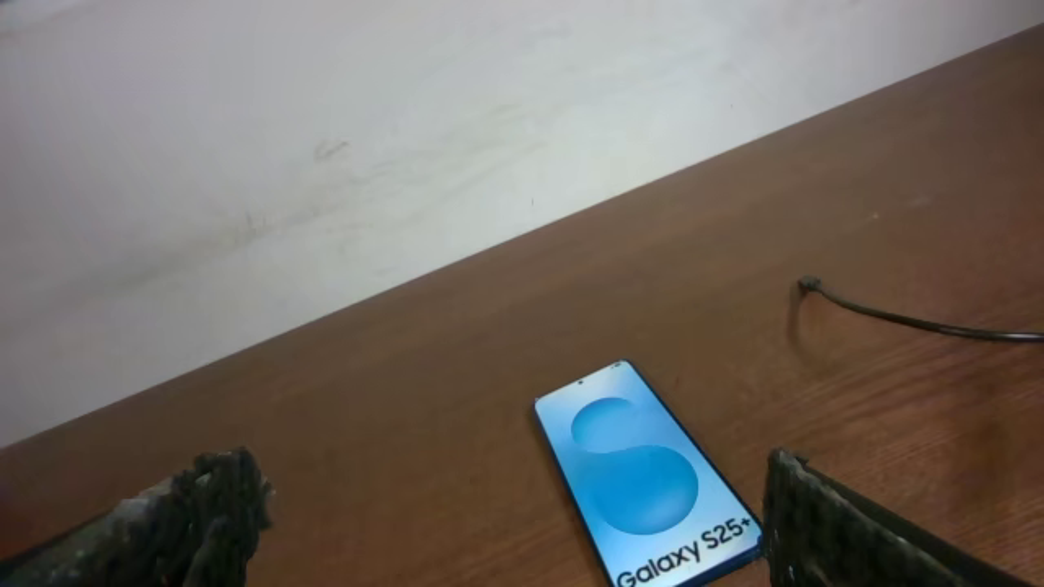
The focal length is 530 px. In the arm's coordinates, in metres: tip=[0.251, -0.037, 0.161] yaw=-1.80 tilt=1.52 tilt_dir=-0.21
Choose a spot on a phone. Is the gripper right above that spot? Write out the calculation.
Phone: at (672, 524)
Where the gripper would land: below the picture
Offset right in the picture ~ 0.020 m
Offset up in the picture ~ 0.102 m
Picture right, in the arm's axes = (cos(yaw), sin(yaw)) = (cos(-1.80), sin(-1.80)) = (-0.227, -0.974)
Picture up, in the arm's axes = (-sin(yaw), cos(yaw)) = (0.974, -0.227)
Move = offset right * picture right + offset up * picture up = 0.020 * (-0.227, -0.974) + 0.102 * (0.974, -0.227) = (0.095, -0.043) m
New position = tip + move = (0.251, -0.037) + (0.095, -0.043) = (0.346, -0.080) m
Length of the move = sqrt(0.095**2 + (-0.043)**2) = 0.104 m
Lined up (within 0.02 m)? 0.104 >= 0.02, so no
